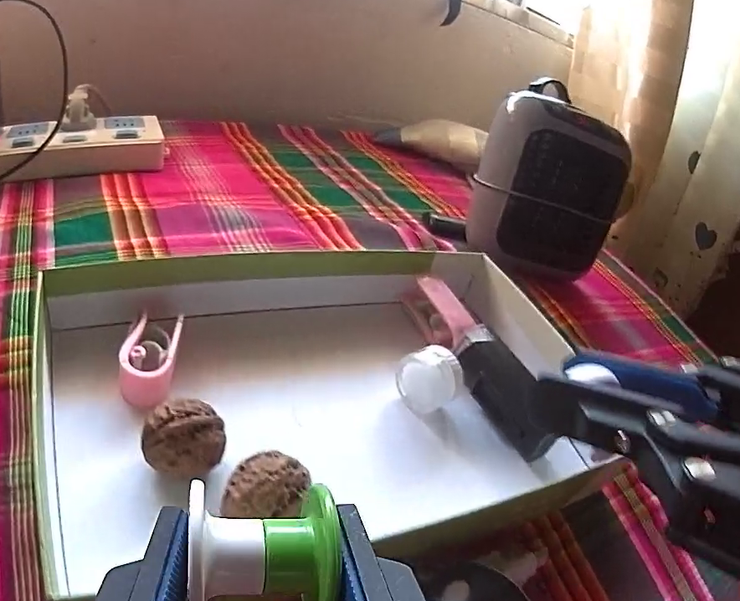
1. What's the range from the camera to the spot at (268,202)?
It's roughly 0.371 m from the lens.
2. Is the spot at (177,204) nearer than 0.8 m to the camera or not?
yes
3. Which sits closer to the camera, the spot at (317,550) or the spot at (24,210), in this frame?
It looks like the spot at (317,550) is nearer.
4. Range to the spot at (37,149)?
It's 0.316 m away.
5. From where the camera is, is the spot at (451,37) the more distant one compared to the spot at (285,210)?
yes
